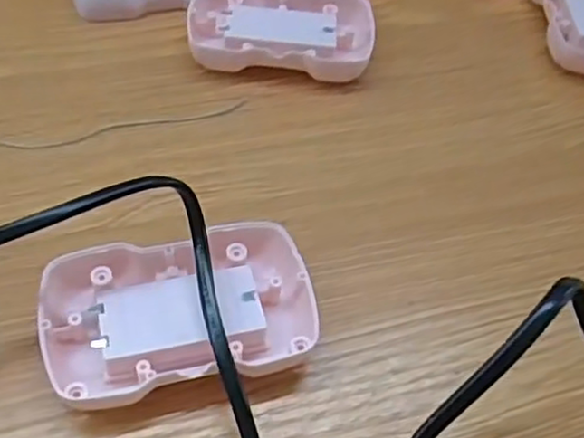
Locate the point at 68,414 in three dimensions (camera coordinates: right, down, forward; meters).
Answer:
(-0.071, 0.062, 0.213)

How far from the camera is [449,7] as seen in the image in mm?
371

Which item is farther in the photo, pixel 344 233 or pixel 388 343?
pixel 344 233

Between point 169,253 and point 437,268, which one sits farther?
point 437,268

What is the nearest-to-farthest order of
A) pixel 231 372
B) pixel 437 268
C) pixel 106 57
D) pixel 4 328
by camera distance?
pixel 231 372, pixel 4 328, pixel 437 268, pixel 106 57

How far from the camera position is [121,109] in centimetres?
29.5

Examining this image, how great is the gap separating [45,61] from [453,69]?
198mm

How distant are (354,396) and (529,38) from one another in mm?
228

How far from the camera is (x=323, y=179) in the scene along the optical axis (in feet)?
0.93

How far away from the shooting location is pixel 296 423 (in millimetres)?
219

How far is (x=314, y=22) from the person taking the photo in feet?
1.07

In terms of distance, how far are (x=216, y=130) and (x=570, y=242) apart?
153mm

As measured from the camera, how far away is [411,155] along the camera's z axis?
0.30m

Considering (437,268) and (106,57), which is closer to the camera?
(437,268)

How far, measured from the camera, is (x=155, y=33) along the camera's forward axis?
12.98 inches

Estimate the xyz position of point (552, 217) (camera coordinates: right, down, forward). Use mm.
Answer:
(107, -1, 283)

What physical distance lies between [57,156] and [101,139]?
20 mm

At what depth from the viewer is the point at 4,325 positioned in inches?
9.07

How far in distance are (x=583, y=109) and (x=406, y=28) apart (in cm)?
9.7

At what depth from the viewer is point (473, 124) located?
31.4cm

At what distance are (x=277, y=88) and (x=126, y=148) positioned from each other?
79mm

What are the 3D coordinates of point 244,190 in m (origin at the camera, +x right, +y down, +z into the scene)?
(-0.020, -0.012, 0.275)

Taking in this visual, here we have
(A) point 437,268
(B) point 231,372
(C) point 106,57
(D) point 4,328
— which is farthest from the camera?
(C) point 106,57
